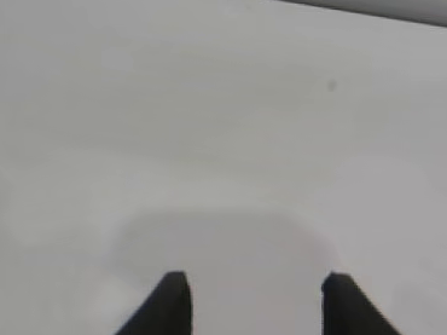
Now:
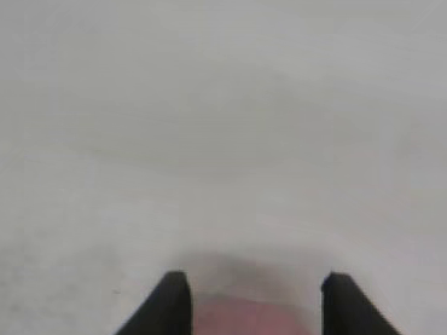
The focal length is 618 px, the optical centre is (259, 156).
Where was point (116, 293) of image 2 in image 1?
out of view
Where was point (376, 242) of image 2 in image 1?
out of view
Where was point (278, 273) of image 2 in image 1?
out of view
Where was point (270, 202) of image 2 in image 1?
out of view
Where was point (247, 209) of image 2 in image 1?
out of view
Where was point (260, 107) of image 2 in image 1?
out of view
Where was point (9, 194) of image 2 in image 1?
out of view
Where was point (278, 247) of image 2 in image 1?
out of view
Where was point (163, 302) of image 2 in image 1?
on the gripper
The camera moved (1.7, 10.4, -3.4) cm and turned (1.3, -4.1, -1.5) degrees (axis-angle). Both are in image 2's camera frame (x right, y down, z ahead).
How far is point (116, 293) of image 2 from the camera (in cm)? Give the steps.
In image 1: out of view, so can't triangulate
Depth ≈ 24.5 cm
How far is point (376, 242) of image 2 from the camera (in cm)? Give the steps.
In image 1: out of view, so can't triangulate
Depth ≈ 24.7 cm
